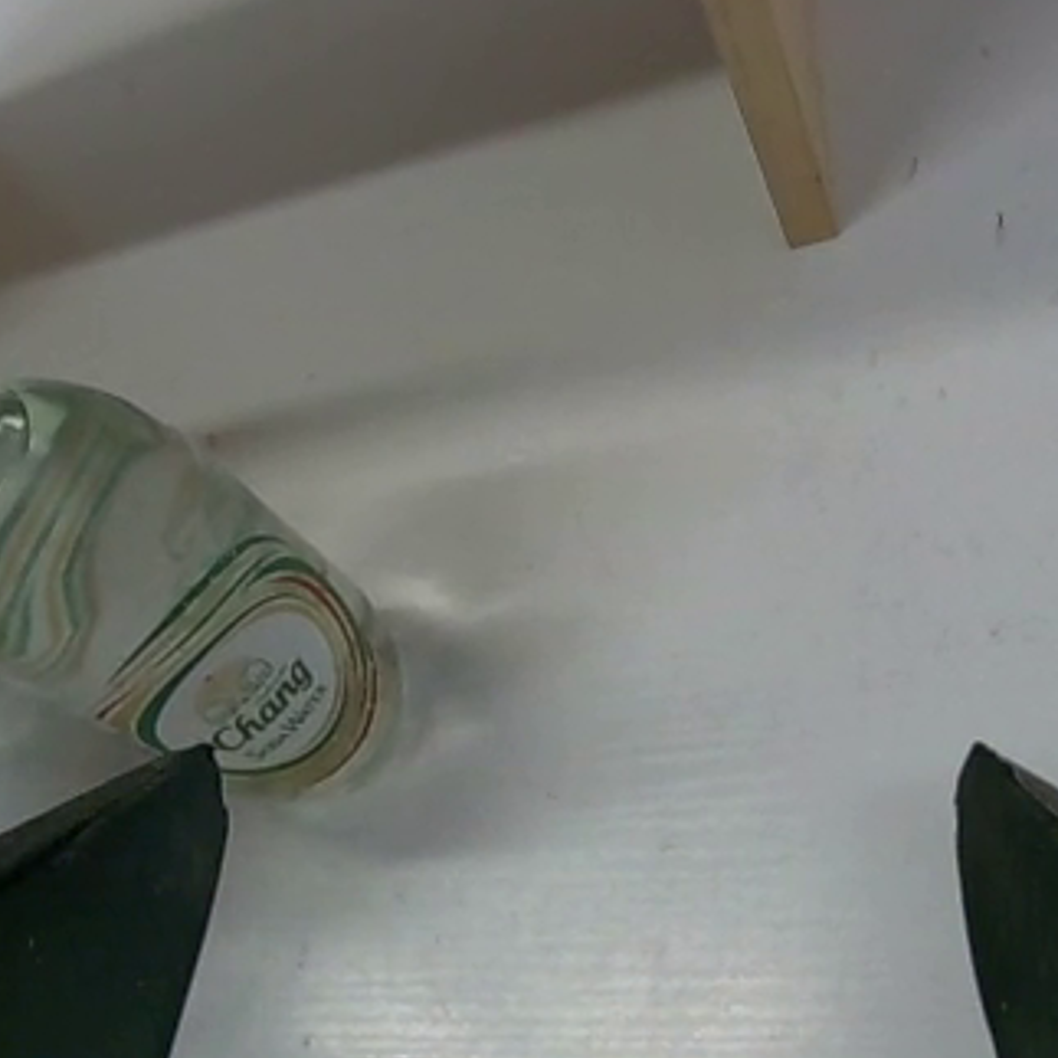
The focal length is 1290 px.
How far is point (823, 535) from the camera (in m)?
0.333
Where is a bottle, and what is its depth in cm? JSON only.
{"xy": [67, 535], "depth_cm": 25.5}
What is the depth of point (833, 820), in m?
0.300
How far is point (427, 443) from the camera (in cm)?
39.4
